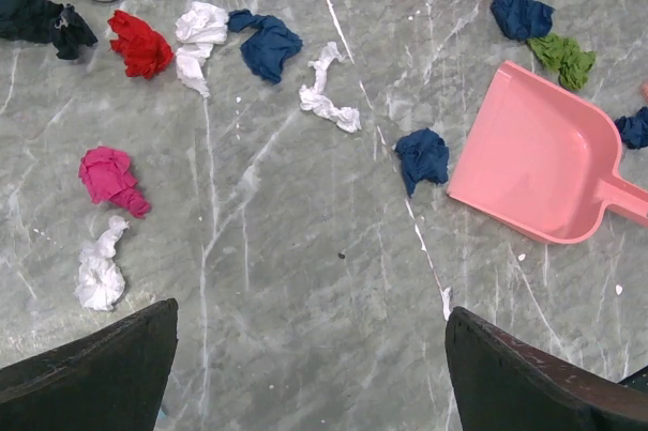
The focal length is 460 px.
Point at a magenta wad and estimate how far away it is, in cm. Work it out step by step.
Location: (108, 176)
Endpoints: (97, 148), (121, 208)
Size in pixels = √((121 - 97)² + (208 - 148)²) = 65 px
Physical size ≈ 4.3 cm
Distance = focal length × physical size / size in pixels = 460 × 4.3 / 65 = 30.4 cm
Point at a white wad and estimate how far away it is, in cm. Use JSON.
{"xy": [99, 279], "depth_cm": 29.6}
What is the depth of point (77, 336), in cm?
28.8
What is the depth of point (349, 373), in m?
0.334
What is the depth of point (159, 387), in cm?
13.5
